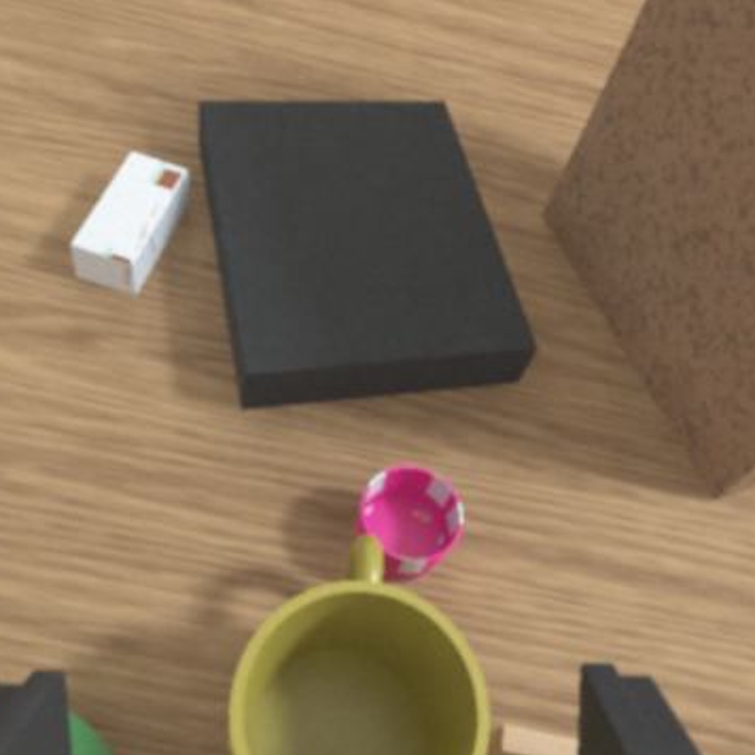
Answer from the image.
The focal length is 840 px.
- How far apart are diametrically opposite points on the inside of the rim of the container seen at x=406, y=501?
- About 0.041 m
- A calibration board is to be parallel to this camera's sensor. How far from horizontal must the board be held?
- About 35 deg
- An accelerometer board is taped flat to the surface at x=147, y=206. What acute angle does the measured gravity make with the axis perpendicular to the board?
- About 1 deg
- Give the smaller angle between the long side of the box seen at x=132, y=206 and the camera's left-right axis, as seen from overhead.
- About 75 deg
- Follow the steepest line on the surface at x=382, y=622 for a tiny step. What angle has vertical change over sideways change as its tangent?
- About 88 deg
